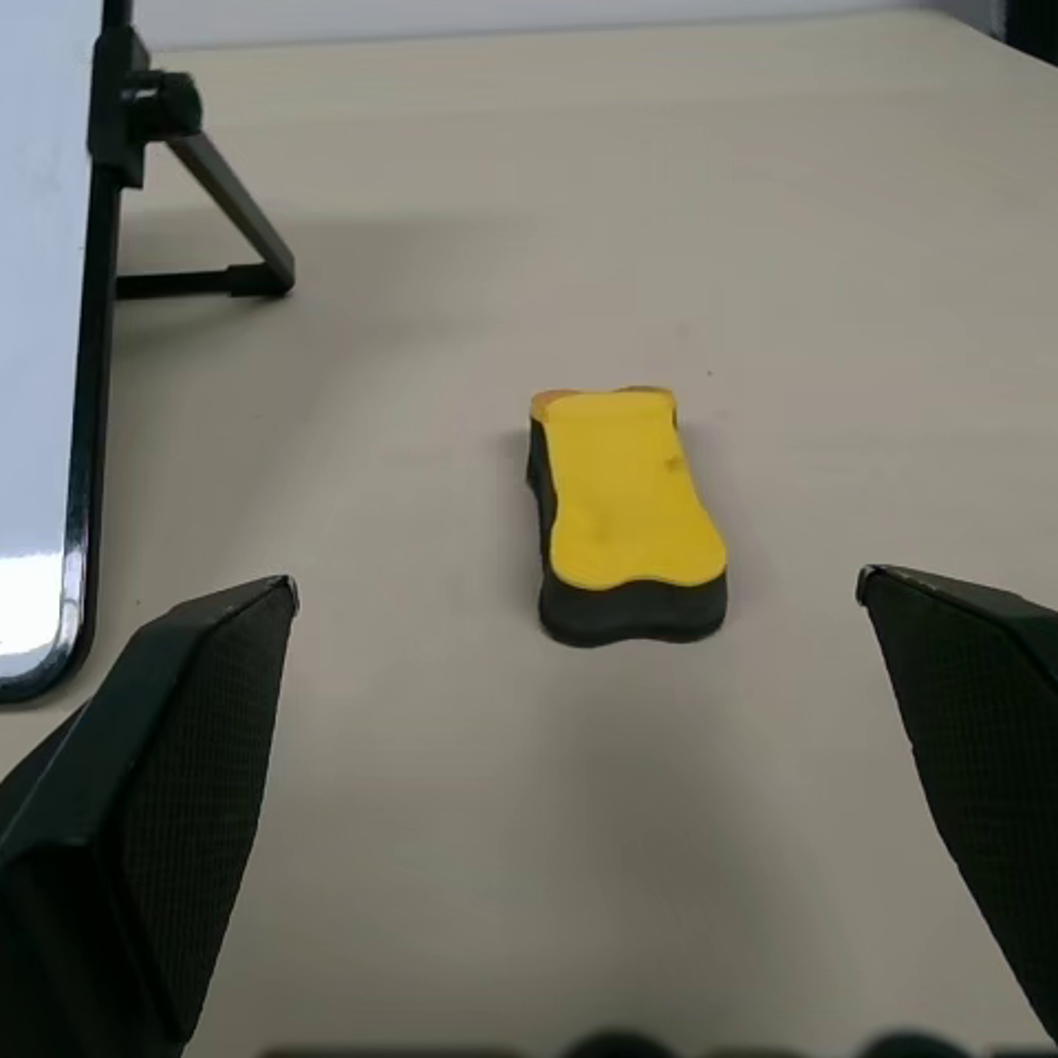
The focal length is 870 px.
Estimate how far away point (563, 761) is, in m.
0.160
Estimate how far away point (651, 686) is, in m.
0.172
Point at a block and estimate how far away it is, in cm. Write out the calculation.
Pixel: (624, 516)
Endpoints: (538, 520), (708, 512)
Size in the image = √((708 − 538)² + (520 − 512)²) = 170 px
Real size ≈ 3.5 cm
Distance = focal length × real size / size in the image = 870 × 3.5 / 170 = 17.9 cm
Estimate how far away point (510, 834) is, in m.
0.149
